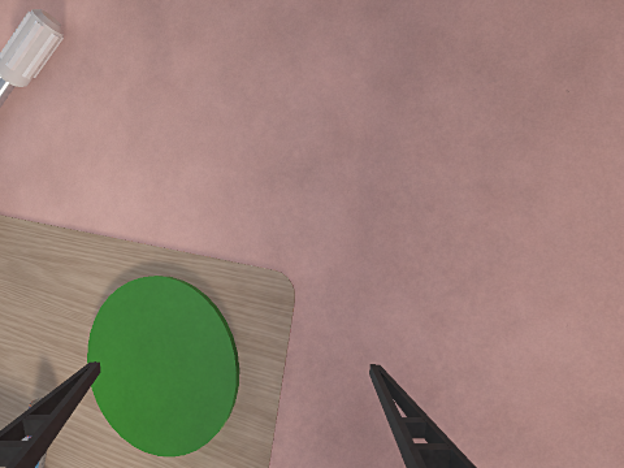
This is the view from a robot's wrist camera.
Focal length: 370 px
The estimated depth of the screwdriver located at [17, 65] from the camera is 21 cm.
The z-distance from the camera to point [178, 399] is 19 cm.
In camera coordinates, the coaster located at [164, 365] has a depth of 19 cm.
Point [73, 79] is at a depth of 22 cm.
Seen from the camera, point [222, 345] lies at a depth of 18 cm.
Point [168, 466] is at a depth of 20 cm.
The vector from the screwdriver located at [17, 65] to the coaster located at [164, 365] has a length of 20 cm.
